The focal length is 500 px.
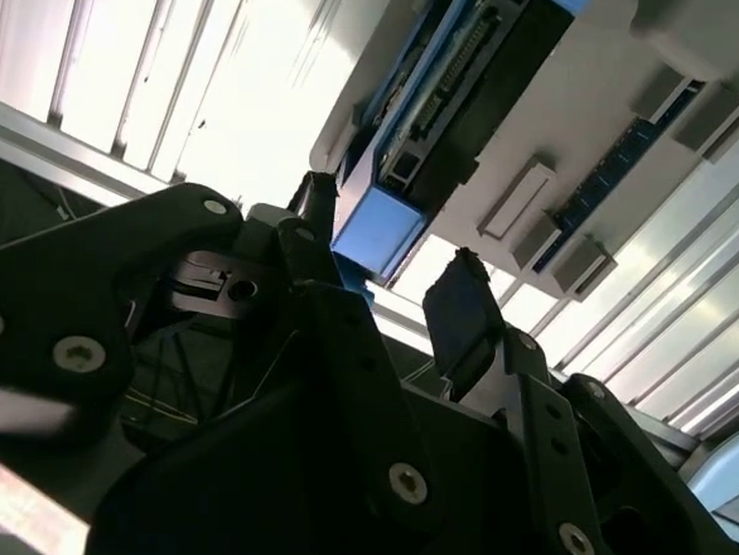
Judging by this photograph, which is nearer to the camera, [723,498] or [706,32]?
[706,32]

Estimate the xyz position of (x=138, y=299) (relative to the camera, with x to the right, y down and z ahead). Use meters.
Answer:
(-0.039, 0.004, 0.084)

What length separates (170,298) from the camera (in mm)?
98

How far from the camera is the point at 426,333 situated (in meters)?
0.39

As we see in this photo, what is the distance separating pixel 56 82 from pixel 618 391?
461 millimetres

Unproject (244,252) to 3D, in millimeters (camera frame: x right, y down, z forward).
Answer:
(-26, -5, 103)

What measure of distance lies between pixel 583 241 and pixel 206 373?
124.1 cm

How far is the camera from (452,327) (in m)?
0.14

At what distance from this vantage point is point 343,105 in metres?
0.29

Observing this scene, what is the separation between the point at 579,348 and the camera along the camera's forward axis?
39.4 cm

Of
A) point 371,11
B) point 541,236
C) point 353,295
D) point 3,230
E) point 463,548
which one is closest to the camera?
point 463,548

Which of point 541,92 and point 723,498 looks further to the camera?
point 723,498

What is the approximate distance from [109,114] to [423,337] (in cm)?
26.2

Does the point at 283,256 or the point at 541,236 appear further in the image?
the point at 541,236

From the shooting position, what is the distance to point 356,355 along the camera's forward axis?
81mm

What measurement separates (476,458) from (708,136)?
277mm

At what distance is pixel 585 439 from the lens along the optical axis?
10.8cm

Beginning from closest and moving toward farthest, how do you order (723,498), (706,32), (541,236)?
(706,32), (541,236), (723,498)

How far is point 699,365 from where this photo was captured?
401mm

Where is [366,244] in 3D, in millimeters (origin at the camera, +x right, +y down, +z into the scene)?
(-1, -11, 165)

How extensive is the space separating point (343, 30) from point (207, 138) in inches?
4.13

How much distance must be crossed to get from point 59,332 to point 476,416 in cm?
7.0

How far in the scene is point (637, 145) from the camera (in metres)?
0.28
